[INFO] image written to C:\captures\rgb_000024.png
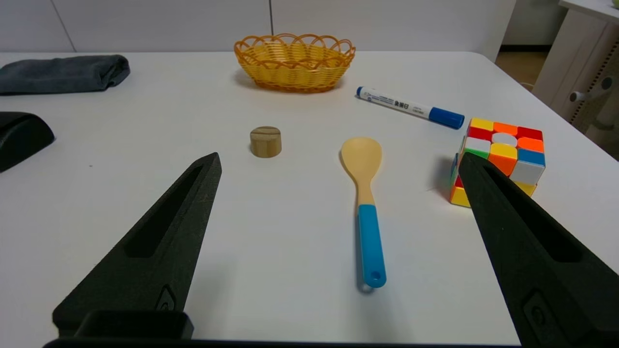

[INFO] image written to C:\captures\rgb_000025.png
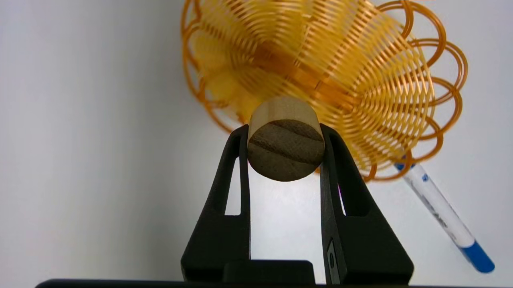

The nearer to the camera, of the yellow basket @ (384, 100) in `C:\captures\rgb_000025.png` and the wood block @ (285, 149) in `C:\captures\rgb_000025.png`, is the wood block.
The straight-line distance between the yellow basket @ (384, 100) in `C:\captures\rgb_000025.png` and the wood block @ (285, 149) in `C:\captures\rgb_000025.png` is 118 millimetres.
